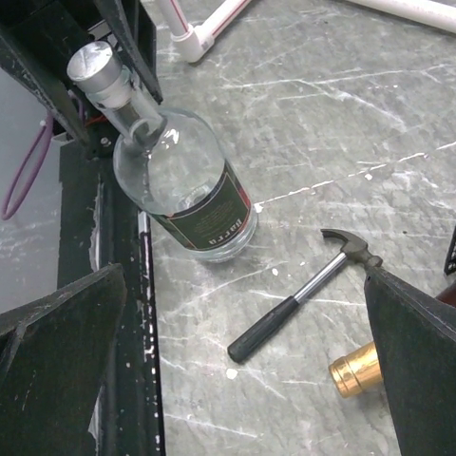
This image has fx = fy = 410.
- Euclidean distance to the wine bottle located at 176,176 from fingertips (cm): 18.5
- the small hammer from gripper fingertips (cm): 25.0
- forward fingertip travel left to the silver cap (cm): 15.5
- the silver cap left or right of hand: left
